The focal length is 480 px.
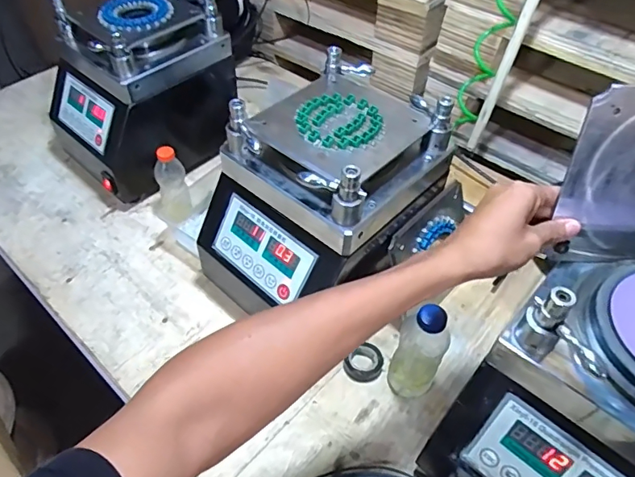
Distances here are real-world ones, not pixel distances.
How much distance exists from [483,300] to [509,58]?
41.8 cm

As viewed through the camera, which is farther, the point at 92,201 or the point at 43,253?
the point at 92,201

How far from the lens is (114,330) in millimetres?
692

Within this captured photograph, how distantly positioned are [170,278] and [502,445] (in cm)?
52.2

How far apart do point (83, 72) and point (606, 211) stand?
0.796m

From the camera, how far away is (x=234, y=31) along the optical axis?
113.9cm

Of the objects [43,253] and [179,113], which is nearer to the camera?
[43,253]

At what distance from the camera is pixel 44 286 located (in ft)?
2.415

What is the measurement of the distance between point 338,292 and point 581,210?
0.253 meters

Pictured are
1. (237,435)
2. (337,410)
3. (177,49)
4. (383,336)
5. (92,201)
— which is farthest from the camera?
(92,201)

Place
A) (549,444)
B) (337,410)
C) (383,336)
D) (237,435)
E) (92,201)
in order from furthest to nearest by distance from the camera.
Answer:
(92,201), (383,336), (337,410), (549,444), (237,435)

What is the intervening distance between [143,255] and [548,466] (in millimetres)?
628

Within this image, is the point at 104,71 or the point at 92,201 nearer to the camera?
the point at 104,71

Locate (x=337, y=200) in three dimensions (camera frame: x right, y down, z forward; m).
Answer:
(0.020, -0.040, 0.507)

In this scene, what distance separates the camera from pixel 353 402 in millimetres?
636

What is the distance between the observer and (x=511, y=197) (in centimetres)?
43.4

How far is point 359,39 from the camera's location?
3.767 ft

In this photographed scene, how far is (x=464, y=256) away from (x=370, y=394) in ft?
1.004

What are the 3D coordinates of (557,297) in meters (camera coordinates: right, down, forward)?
(0.189, 0.047, 0.390)

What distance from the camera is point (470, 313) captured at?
2.413ft

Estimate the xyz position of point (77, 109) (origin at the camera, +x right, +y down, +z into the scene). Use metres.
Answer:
(-0.431, -0.232, 0.831)

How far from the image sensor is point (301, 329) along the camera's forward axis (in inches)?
13.86

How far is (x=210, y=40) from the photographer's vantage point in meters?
0.796
